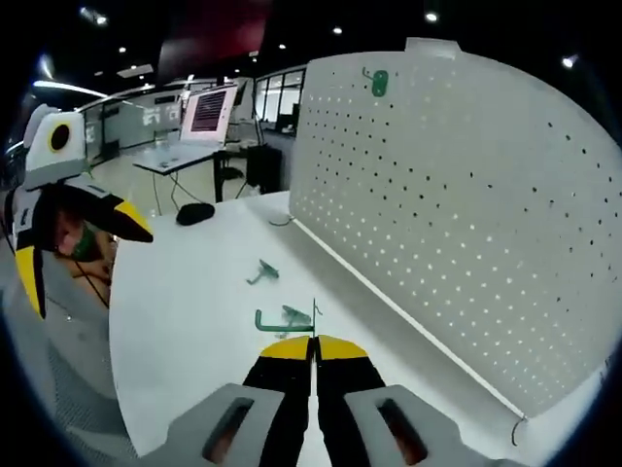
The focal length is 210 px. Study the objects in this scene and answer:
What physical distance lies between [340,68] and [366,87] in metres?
0.073

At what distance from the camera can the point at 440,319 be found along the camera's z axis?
9.40 inches

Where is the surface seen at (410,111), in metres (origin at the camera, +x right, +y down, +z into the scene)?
(0.121, -0.163, 0.201)

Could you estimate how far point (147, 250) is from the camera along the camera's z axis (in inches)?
12.48

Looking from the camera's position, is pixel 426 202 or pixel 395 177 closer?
pixel 426 202

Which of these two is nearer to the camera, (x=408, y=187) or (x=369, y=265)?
(x=408, y=187)

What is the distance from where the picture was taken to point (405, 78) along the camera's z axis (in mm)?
184

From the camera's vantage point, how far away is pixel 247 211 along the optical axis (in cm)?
49.8

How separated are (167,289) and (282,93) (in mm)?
5701

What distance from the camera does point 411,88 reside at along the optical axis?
0.606 feet

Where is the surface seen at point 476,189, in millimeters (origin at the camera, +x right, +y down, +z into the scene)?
(178, -57, 169)

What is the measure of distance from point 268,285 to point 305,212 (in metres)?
0.190

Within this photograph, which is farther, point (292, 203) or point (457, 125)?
point (292, 203)

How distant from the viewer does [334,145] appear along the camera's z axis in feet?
1.059

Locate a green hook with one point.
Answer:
[280, 328]

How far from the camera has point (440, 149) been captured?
19.0 centimetres

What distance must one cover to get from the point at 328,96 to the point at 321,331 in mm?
378

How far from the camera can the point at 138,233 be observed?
121 mm
